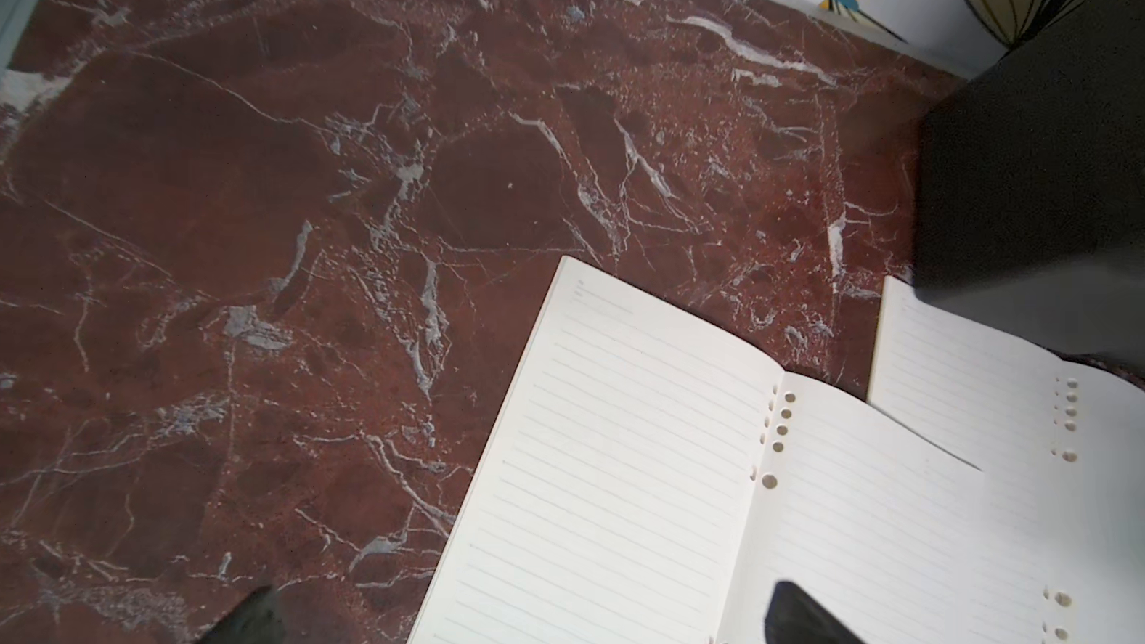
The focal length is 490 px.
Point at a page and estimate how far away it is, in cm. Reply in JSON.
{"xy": [566, 621], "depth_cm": 24.3}
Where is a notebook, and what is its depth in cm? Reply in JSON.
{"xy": [682, 475], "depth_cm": 26.9}
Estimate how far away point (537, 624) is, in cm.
23.9
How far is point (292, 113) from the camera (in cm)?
25.8
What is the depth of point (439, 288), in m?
0.259
